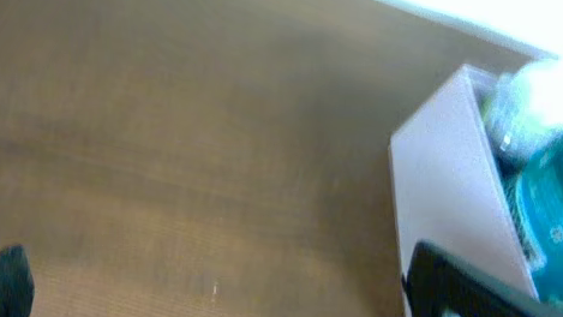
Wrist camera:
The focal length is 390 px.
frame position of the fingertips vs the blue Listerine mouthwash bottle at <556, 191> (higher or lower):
Lower.
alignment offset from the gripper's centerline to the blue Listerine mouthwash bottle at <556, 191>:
Right 6.7 in, then down 1.8 in.
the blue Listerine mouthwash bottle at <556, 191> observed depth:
7.8 in.
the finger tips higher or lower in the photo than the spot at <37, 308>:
Higher.
